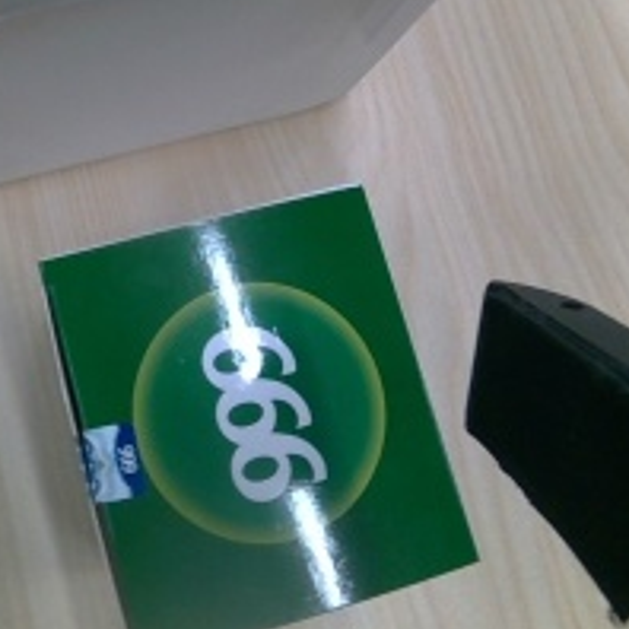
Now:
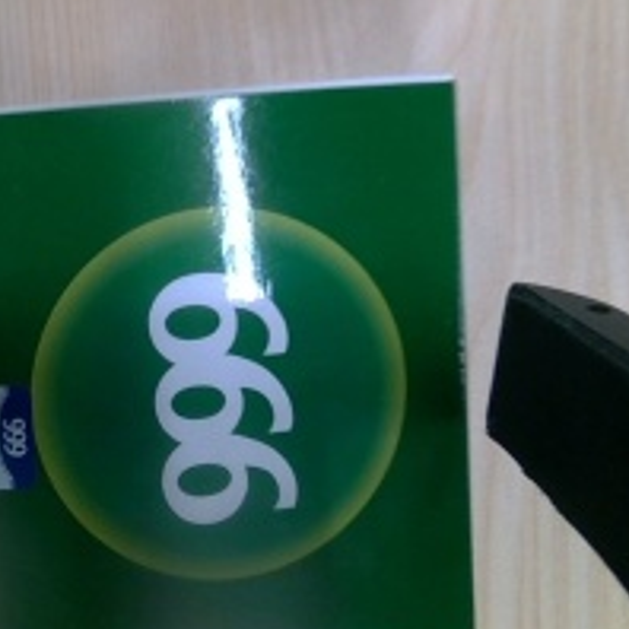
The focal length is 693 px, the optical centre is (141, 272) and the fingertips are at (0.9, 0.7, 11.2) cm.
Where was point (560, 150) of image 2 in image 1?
[474, 229]
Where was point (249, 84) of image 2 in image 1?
[232, 210]
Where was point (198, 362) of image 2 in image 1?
[240, 387]
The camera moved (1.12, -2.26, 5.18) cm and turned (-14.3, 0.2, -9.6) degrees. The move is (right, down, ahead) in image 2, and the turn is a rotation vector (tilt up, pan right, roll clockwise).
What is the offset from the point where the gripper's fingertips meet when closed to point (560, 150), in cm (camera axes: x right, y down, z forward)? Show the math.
Match in image 1: (474, 229)
Lens distortion: small
With the camera's turn undone = (474, 229) rotated by (14.3, -0.2, 9.6) degrees = (501, 110)
Disparity in x = 501 - 560 = -59 px
Pixels from centre = 501 - 141 = 360 px
Depth = (focal length · move right - pixels from centre · move ahead) / disparity = (693 · 1.12 - 360 · 5.18) / (-59) = (776.16 - 1864.8) / (-59) = -1088.64 / (-59) = 18.5 cm
Right of the camera = (x - centre x) · depth / focal length = (560 - 141) · 18.5 / 693 = 11.2 cm
Down from the camera = (y - centre y) · depth / focal length = (150 - 272) · 18.5 / 693 = -3.3 cm
Offset = (right, down, depth) - fingertips = (11.2, -3.3, 18.5) - (0.9, 0.7, 11.2) = (10.3, -4.0, 7.3) cm
If I closed now, would that point be between the fingertips? no
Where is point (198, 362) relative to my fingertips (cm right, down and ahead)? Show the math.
Match in image 1: (240, 387)
Lens distortion: small
With the camera's turn undone = (240, 387) rotated by (14.3, -0.2, 9.6) degrees = (230, 228)
Disparity in y = 228 - 362 = -134 px
Pixels from centre = 228 - 272 = -44 px
Depth = (focal length · move down - pixels from centre · move ahead) / disparity = (693 · (-2.26) - (-44) · 5.18) / (-134) = (-1566.18 - (-227.92)) / (-134) = -1338.26 / (-134) = 10.0 cm
Right of the camera = (x - centre x) · depth / focal length = (198 - 141) · 10.0 / 693 = 0.8 cm
Down from the camera = (y - centre y) · depth / focal length = (362 - 272) · 10.0 / 693 = 1.3 cm
Offset = (right, down, depth) - fingertips = (0.8, 1.3, 10.0) - (0.9, 0.7, 11.2) = (-0.1, 0.6, -1.2) cm
If I closed now, would that point be between the fingertips? yes
